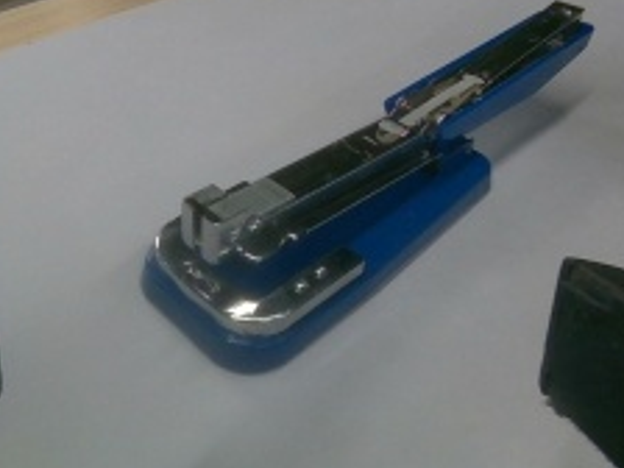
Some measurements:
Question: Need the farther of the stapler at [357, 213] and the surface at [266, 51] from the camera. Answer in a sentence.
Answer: It would be the surface at [266, 51].

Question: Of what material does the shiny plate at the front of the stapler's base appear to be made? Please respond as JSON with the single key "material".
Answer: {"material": "metal"}

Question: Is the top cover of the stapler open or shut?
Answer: Open

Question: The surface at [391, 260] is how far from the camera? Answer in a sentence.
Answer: Its depth is about 19.8cm.

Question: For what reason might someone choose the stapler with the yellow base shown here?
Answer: The base of the stapler is blue, not yellow.

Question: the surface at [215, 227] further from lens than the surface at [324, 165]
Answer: no

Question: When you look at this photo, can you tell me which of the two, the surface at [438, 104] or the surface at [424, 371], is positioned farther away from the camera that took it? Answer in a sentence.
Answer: The surface at [438, 104] is deeper.

